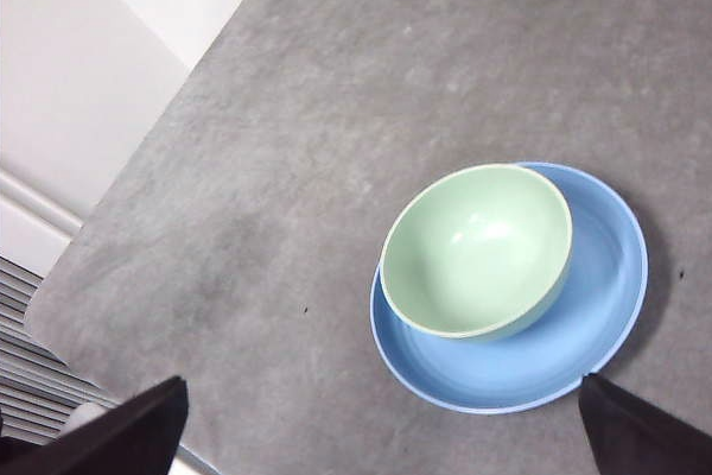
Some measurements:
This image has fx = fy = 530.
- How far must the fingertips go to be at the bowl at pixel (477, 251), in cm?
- 30.7 cm
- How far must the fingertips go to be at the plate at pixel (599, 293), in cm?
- 27.7 cm
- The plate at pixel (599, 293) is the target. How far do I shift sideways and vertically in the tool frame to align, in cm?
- right: 14.4 cm, then down: 7.7 cm
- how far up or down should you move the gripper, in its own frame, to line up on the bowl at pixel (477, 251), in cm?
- down: 7.1 cm
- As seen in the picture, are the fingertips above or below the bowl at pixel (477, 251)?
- below
